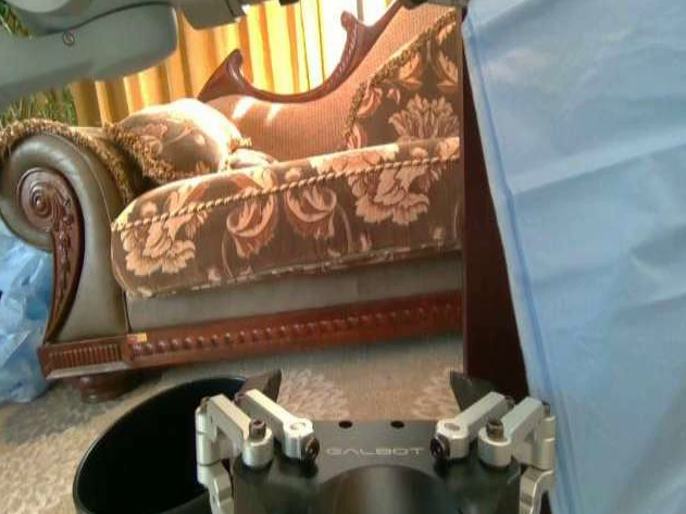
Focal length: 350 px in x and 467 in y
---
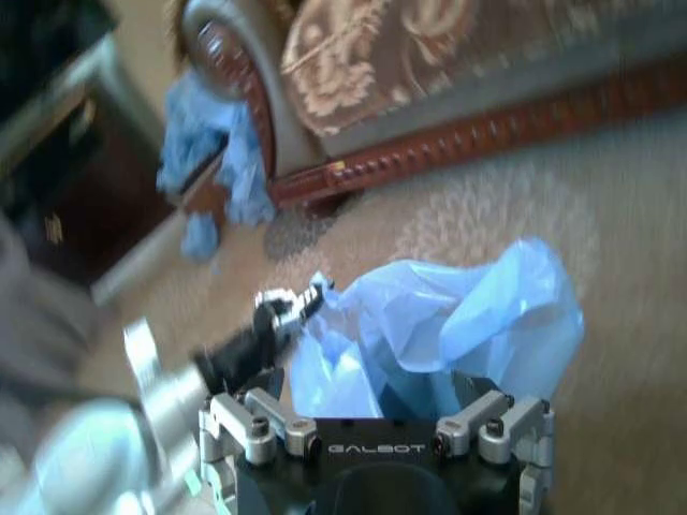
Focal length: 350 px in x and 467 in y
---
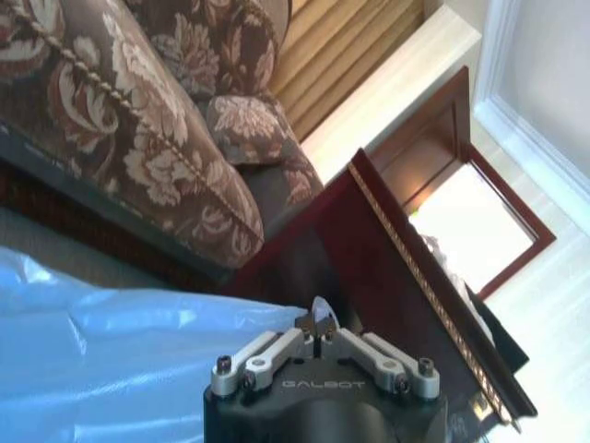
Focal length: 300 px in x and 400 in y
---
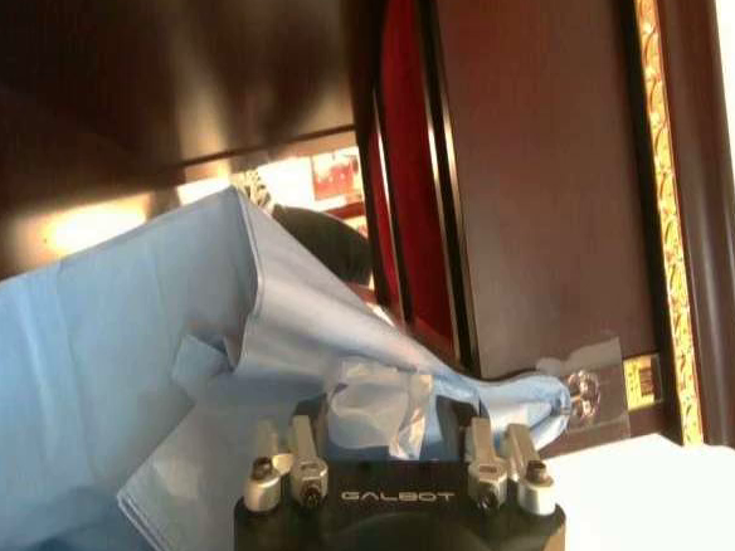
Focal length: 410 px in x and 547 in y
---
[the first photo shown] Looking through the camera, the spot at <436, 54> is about 4.9 ft away.
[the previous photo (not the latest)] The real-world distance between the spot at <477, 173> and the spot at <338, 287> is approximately 9.9 ft.
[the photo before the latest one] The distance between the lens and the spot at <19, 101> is 1.8 ft.
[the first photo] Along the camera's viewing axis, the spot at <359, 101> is 4.9 ft out.
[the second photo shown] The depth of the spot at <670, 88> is 2.0 ft.
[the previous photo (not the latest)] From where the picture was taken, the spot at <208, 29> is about 4.2 ft away.
